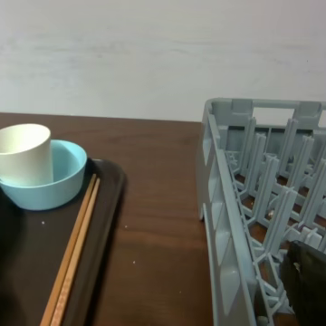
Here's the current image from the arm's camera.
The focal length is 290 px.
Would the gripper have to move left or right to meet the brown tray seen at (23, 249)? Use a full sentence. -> Compared with the jaws, the brown tray seen at (23, 249) is off to the left.
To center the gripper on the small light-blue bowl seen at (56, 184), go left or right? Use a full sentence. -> To reach the small light-blue bowl seen at (56, 184), the hand has to go left.
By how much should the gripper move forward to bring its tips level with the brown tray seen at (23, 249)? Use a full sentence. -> The forward offset of the brown tray seen at (23, 249) from the gripper's fingertips along the gripper's pointing direction is 17.4 centimetres.
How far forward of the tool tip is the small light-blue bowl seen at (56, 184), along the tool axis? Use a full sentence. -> The approach depth from the fingertips to the small light-blue bowl seen at (56, 184) is about 23.4 centimetres.
